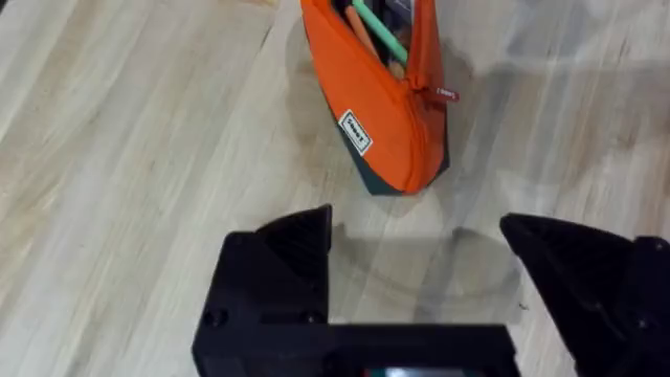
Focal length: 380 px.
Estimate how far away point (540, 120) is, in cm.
35.4
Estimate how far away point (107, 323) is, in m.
0.353
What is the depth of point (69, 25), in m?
0.428
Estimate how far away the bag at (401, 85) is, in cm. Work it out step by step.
True size: about 9.7 cm
Edges: (329, 103), (442, 75)
Apparent size = sqrt((442 - 329)^2 + (103 - 75)^2) = 116 px
Distance = focal length * true size / apparent size = 380 * 9.7 / 116 = 31.8 cm
